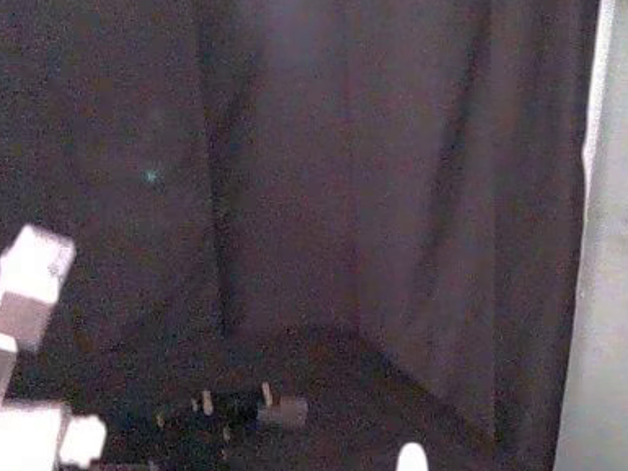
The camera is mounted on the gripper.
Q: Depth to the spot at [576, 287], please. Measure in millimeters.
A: About 836 millimeters.
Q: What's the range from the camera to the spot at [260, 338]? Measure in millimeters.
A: About 859 millimeters.
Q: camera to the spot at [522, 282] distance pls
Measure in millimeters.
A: About 853 millimeters.
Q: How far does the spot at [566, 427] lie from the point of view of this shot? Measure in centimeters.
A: About 89.6 centimeters.
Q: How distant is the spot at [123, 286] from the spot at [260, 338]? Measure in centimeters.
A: About 18.8 centimeters.
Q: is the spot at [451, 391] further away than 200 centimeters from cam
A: No.
